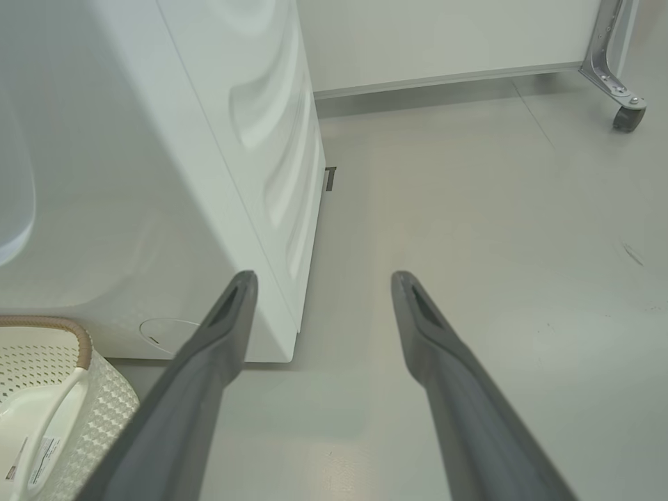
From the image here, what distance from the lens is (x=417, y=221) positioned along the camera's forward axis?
64.6 cm

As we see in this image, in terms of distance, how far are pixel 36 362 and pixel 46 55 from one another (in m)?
0.455

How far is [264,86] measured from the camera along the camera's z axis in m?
0.387

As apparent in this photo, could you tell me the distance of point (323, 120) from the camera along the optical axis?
3.399ft

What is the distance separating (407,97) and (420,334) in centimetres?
109.9

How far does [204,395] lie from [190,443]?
0.010m

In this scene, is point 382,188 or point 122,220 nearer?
point 122,220

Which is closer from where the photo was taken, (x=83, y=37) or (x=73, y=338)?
(x=83, y=37)

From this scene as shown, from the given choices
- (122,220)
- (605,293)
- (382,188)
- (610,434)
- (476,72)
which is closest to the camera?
(122,220)

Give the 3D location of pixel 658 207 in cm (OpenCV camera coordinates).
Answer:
(53.0, -7.0, 58.3)

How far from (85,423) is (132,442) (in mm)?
365

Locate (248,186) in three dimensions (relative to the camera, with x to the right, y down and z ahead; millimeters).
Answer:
(-81, -60, 318)

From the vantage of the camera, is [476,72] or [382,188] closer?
[382,188]

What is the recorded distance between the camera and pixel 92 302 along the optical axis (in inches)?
13.39

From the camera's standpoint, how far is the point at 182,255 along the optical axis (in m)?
0.275

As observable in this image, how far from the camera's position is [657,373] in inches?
15.46

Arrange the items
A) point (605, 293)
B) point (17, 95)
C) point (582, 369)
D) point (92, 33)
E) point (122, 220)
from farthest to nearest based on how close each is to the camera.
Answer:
point (605, 293) > point (582, 369) > point (122, 220) > point (17, 95) > point (92, 33)

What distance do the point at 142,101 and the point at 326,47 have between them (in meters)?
0.791

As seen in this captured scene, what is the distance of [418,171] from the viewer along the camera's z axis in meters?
0.766

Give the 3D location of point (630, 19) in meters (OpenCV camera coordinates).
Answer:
(0.651, -0.507, 0.793)

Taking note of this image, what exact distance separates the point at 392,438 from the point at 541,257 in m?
0.360

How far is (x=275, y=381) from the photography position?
0.448m

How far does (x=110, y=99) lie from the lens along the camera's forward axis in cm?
18.4
